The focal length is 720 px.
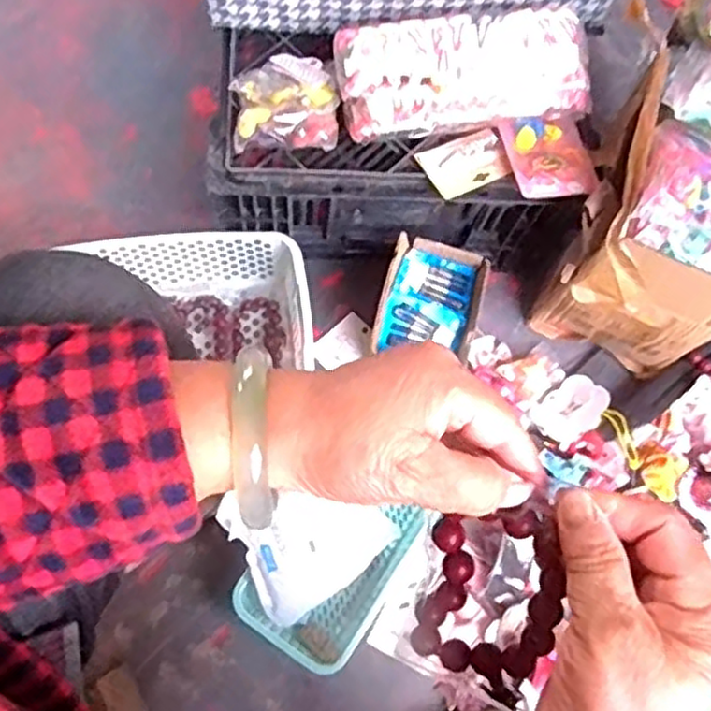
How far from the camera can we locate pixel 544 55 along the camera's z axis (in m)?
0.659

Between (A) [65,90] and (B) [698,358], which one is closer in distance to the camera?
(B) [698,358]

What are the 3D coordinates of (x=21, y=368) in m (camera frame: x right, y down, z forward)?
(-0.127, 0.005, 0.274)

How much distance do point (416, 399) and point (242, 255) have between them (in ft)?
1.845

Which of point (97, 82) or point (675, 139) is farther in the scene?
point (97, 82)

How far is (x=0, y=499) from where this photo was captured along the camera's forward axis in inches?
10.18

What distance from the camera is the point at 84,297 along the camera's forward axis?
354 mm

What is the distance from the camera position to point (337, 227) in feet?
2.619

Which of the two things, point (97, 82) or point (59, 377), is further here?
point (97, 82)

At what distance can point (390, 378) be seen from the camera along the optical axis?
0.276 metres

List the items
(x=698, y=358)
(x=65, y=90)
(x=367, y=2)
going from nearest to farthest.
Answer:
(x=367, y=2) → (x=698, y=358) → (x=65, y=90)

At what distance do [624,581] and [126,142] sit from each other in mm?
841

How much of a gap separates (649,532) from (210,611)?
22.76 inches

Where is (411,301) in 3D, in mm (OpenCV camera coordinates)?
(58, -56, 746)

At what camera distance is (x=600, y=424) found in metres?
0.799

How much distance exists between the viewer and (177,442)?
0.266 meters

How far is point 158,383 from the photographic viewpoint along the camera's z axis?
0.269m

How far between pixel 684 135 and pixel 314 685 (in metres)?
0.627

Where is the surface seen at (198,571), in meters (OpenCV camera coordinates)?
(-0.164, 0.226, 0.754)

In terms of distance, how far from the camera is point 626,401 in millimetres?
817

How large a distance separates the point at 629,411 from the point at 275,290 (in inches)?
16.81

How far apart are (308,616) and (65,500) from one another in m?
0.533

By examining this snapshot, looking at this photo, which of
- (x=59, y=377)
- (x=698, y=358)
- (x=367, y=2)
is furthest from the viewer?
(x=698, y=358)
